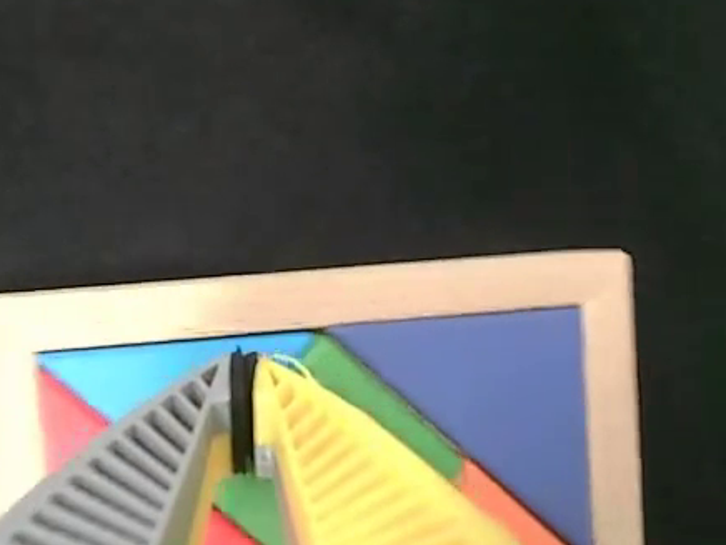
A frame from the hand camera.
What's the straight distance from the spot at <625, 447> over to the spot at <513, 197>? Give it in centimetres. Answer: 5.3 cm.
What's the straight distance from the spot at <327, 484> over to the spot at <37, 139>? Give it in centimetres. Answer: 8.0 cm.
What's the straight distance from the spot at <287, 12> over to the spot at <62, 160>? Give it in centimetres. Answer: 4.9 cm.
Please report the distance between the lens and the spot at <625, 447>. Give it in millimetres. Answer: 155 mm.
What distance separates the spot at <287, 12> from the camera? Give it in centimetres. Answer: 13.8 cm.
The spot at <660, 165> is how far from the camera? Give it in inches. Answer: 6.2 in.
